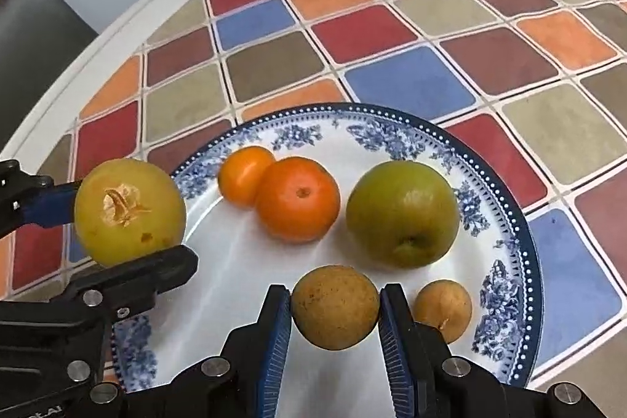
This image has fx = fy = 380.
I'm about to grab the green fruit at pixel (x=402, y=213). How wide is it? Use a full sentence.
The real width of the green fruit at pixel (x=402, y=213) is roughly 4.6 cm.
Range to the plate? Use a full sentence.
The z-distance from the camera to the plate is 16.3 cm.
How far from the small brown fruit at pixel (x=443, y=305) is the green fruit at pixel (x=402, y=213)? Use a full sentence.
The segment joining the green fruit at pixel (x=402, y=213) and the small brown fruit at pixel (x=443, y=305) has a length of 4.1 cm.
